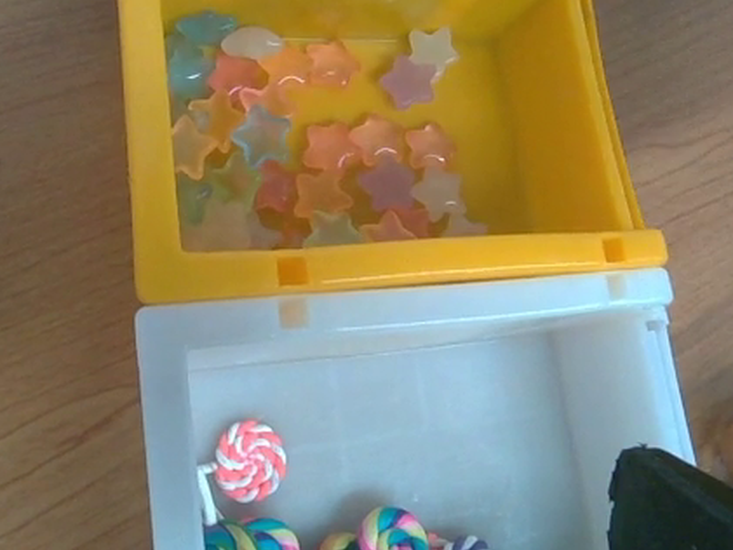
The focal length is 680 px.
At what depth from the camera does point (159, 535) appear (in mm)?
138

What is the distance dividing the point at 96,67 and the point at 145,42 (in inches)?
3.27

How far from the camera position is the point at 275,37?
0.241 meters

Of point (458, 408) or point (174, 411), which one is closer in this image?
point (174, 411)

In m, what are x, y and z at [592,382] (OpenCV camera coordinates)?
(0.080, 0.038, 0.253)

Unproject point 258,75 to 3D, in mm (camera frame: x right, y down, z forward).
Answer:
(-39, -73, 243)

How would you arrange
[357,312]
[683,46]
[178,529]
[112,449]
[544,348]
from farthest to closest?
1. [683,46]
2. [544,348]
3. [112,449]
4. [357,312]
5. [178,529]

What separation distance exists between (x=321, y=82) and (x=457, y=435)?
0.451 ft

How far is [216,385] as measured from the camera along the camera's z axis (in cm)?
22.1

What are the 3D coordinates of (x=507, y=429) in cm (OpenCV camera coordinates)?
(5.0, 5.5, 25.3)

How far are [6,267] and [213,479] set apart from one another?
0.310 feet

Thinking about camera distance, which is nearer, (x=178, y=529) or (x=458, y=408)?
(x=178, y=529)

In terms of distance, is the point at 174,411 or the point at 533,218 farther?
the point at 533,218

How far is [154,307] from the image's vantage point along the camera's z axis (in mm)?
146

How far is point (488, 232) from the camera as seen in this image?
265mm

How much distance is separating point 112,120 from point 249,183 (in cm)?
5.3

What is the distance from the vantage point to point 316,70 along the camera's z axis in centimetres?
25.3

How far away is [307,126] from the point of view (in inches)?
9.77

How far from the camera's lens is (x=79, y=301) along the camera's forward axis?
0.694ft

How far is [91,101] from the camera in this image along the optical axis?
0.225 metres

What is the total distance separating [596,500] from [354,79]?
17.9cm

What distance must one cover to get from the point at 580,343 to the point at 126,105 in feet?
0.587

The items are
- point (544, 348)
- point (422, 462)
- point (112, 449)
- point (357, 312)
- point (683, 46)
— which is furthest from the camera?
point (683, 46)
